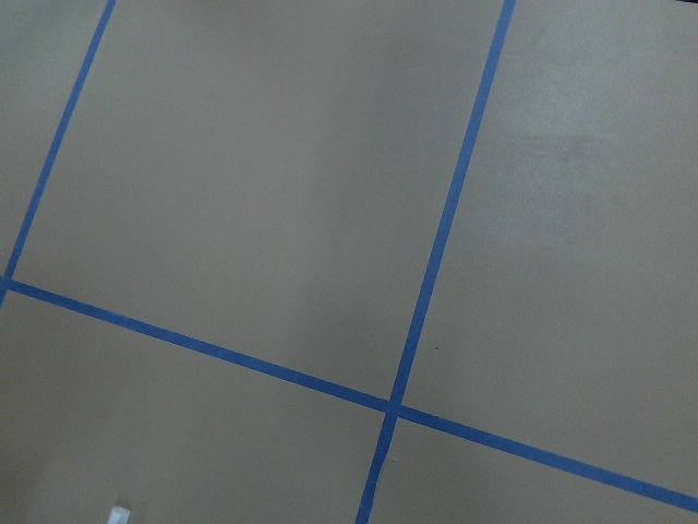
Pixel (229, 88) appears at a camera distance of 48.9 centimetres.
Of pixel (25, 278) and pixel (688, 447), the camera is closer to pixel (688, 447).
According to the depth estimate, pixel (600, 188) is 41.6 centimetres from the camera.
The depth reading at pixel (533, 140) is 43.2 centimetres.
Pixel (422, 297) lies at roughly 42.4 centimetres from the camera.
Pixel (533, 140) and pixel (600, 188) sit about 6.8 centimetres from each other.
